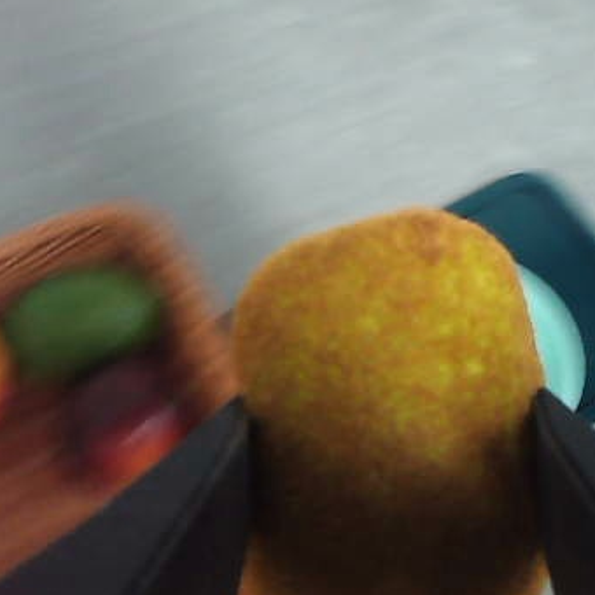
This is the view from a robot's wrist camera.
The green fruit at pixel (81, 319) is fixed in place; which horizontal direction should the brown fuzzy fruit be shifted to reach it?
Left.
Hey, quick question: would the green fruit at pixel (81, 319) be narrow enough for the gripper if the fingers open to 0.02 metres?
No.
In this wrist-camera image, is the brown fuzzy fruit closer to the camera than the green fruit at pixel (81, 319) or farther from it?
Closer.
